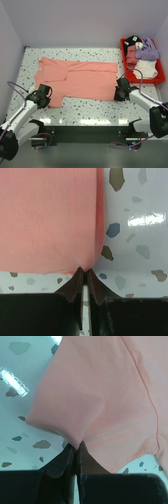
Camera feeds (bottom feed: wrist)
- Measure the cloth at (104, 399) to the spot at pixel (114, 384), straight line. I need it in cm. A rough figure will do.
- about 2 cm
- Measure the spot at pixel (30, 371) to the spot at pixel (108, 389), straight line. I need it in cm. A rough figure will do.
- about 9 cm
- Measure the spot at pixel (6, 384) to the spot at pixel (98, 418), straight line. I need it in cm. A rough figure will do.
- about 11 cm
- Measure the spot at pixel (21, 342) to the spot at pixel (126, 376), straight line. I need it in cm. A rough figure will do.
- about 12 cm
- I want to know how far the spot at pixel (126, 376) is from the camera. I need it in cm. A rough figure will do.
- about 17 cm
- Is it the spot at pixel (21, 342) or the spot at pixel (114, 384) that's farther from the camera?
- the spot at pixel (114, 384)
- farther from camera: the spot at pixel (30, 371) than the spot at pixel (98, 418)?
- no
